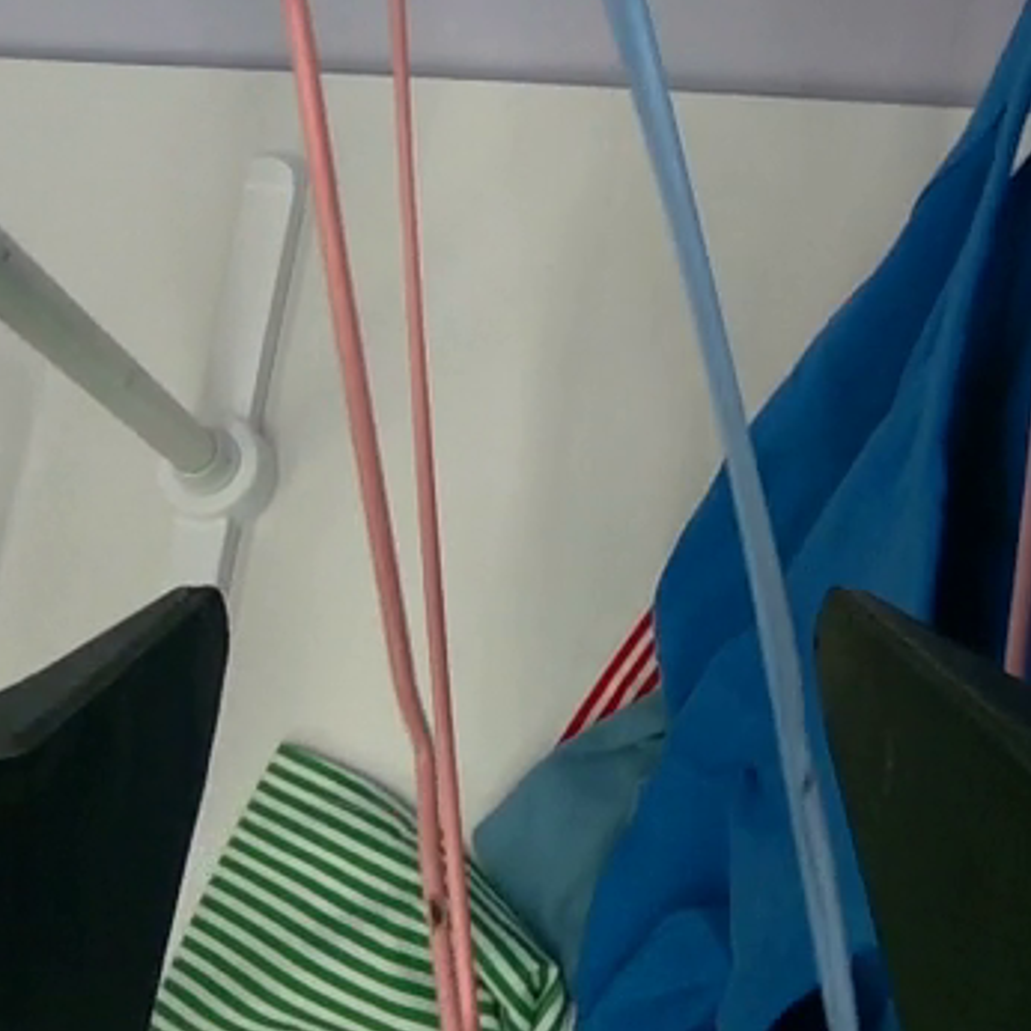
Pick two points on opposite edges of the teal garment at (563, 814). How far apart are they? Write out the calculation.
Physical size ≈ 5.3 cm
Endpoints: (510, 793), (618, 836)
Size in pixels = √((618 − 510)² + (836 − 793)²) = 116 px
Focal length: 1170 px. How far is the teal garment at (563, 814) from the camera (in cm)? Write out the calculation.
Depth = focal length × physical size / size in pixels = 1170 × 5.3 / 116 = 53.5 cm
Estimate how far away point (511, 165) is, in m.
0.669
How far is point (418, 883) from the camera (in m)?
0.525
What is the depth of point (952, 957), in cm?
10.4
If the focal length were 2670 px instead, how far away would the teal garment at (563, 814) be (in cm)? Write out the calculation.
Depth = focal length × physical size / size in pixels = 2670 × 5.3 / 116 = 122.0 cm
